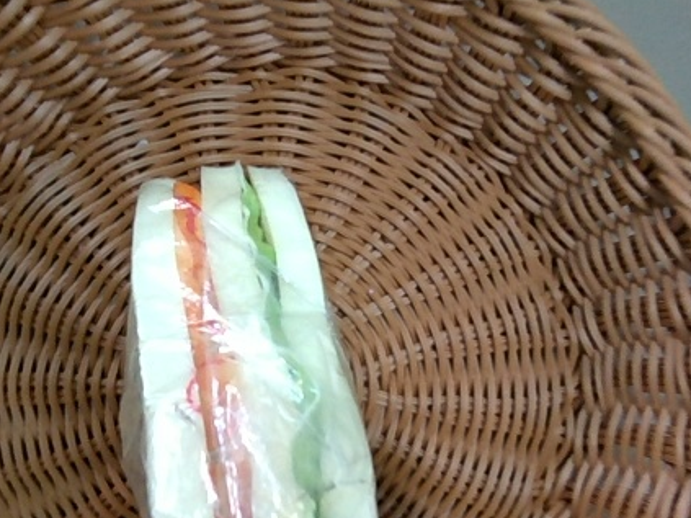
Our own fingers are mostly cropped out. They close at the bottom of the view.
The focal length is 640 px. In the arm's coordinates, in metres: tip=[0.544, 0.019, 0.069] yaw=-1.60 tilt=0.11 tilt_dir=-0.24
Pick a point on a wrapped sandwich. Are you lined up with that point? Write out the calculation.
Wrapped sandwich: pixel (254, 459)
Where the gripper would land: (268, 506)
Gap right in the picture ≈ -0.002 m
Gap up in the picture ≈ 0.022 m
Picture right, in the arm's axes = (cos(yaw), sin(yaw)) = (cos(-1.60), sin(-1.60)) = (-0.029, -1.000)
Picture up, in the arm's axes = (-sin(yaw), cos(yaw)) = (1.000, -0.029)
Move = gap right · picture right + gap up · picture up = -0.002 · (-0.029, -1.000) + 0.022 · (1.000, -0.029) = (0.022, 0.001) m
Target = tip + move = (0.544, 0.019) + (0.022, 0.001) = (0.566, 0.020) m
Length of the move = √(0.022² + 0.001²) = 0.022 m
Lined up (within 0.02 m)? 0.022 ≥ 0.02, so no
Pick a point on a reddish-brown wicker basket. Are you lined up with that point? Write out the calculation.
Reddish-brown wicker basket: pixel (556, 278)
Where the gripper would land: (268, 506)
Gap right in the picture ≈ 0.098 m
Gap up in the picture ≈ 0.057 m
Picture right, in the arm's axes = (cos(yaw), sin(yaw)) = (cos(-1.60), sin(-1.60)) = (-0.029, -1.000)
Picture up, in the arm's axes = (-sin(yaw), cos(yaw)) = (1.000, -0.029)
Move = gap right · picture right + gap up · picture up = 0.098 · (-0.029, -1.000) + 0.057 · (1.000, -0.029) = (0.054, -0.100) m
Target = tip + move = (0.544, 0.019) + (0.054, -0.100) = (0.598, -0.081) m
Length of the move = √(0.054² + (-0.100)²) = 0.114 m
Lined up (within 0.02 m)? 0.114 ≥ 0.02, so no
